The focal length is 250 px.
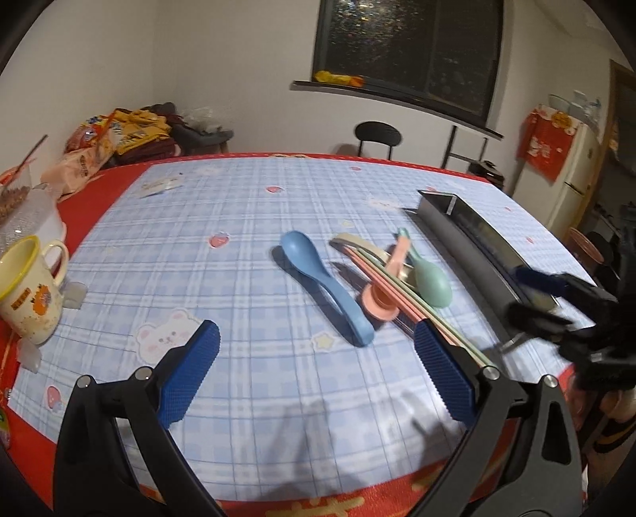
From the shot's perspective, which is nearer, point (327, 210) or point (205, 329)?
point (205, 329)

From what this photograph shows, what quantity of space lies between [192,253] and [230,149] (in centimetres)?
110.7

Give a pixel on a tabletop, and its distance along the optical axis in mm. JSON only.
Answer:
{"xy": [247, 207], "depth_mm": 350}

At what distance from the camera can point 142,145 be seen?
1.848 ft

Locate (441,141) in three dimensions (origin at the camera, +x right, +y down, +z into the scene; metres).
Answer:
(0.814, -0.754, 1.344)

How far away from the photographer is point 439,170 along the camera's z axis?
65.8 centimetres

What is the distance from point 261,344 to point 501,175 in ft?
5.239

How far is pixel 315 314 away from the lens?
0.218 m

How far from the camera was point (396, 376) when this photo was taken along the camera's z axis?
175 mm

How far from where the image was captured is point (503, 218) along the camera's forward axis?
46.3cm

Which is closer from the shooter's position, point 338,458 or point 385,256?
point 338,458

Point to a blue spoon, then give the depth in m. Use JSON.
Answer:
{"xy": [322, 280], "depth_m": 0.228}

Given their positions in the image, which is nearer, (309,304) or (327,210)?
(309,304)

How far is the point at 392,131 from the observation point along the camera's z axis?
1066 millimetres

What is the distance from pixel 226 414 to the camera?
13.7cm

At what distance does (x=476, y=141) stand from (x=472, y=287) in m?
1.689

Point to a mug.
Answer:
(30, 290)

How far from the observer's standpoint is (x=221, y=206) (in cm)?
34.5

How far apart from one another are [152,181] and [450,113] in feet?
5.399

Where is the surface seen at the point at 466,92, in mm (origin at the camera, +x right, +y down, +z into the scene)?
(1078, -1189, 1242)
